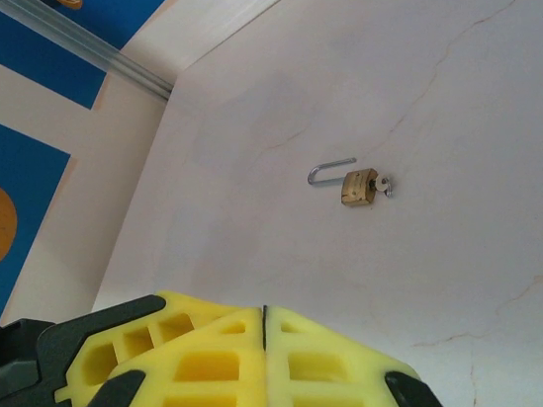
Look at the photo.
Query: Figure out the depth difference between the spot at pixel 293,247 and the closer pale tabletop at 460,101
Give it in millimeters. No need to be exact. Say it as you would aloud.
Result: Seventy-six millimetres
Query: Seen from the camera, which is farther off, the spot at pixel 450,267 or the spot at pixel 341,371?
Result: The spot at pixel 450,267
Query: Estimate the camera's range to the spot at pixel 63,374. Give it in millimeters. No need to be exact. Say it as you would aloud.
Result: One hundred thirteen millimetres
Query: Would the spot at pixel 230,383 be farther from the viewpoint than the spot at pixel 305,291? (Y/N)
Result: N
Query: Looking at this photo, what's the depth of the spot at pixel 407,113 in millimeters? No need to be exact. Say it as you would aloud.
Result: Three hundred thirty-two millimetres
Query: Kindly provide the distance between the pale tabletop at 460,101 and the spot at pixel 293,247. Give it in millimeters. No need to be exact. Say it as you would aloud.
Result: One hundred eighty-nine millimetres
Query: distance between the spot at pixel 341,371 and the spot at pixel 63,374 in millimeters? No need to be exact. Say it as you would aloud.
Result: Eighty-seven millimetres
